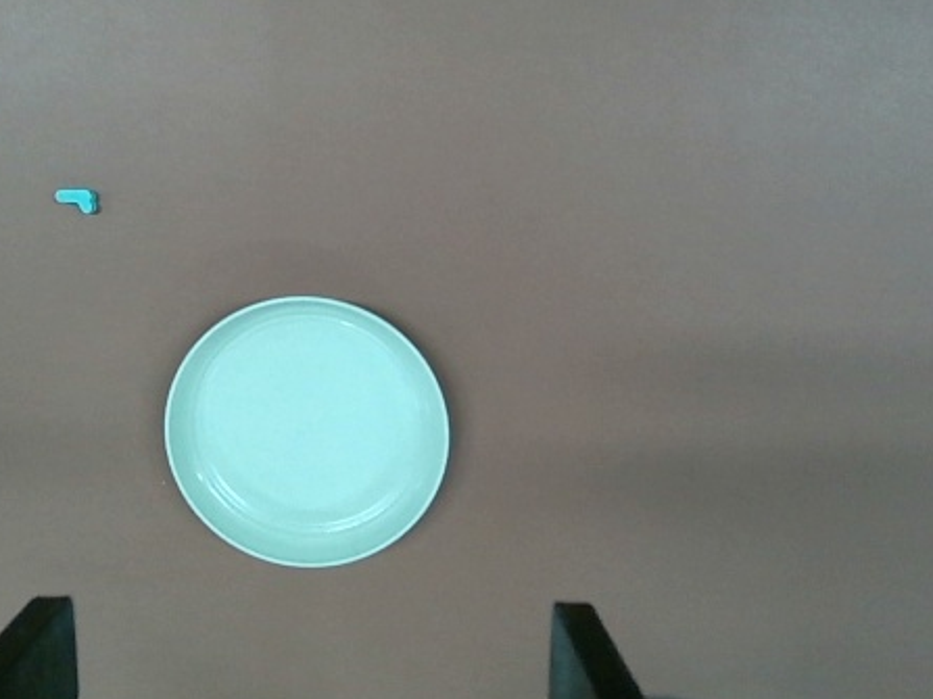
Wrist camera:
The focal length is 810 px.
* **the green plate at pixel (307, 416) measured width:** 8 in
